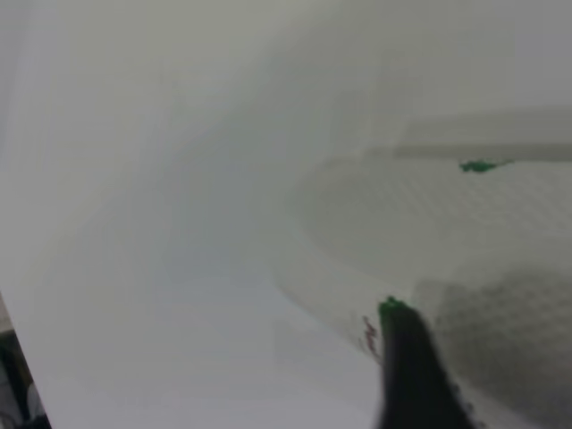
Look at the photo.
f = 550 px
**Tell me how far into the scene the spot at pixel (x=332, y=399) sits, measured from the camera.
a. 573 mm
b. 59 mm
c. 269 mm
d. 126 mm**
c

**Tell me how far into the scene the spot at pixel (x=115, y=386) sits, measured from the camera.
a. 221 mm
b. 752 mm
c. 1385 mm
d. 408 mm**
d

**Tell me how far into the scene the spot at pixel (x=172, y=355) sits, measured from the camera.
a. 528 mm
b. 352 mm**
b

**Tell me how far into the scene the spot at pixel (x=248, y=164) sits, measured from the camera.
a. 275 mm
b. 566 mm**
a

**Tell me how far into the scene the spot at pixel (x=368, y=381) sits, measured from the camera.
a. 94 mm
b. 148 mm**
a

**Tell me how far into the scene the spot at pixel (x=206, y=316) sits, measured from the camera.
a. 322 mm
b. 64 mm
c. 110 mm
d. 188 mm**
a

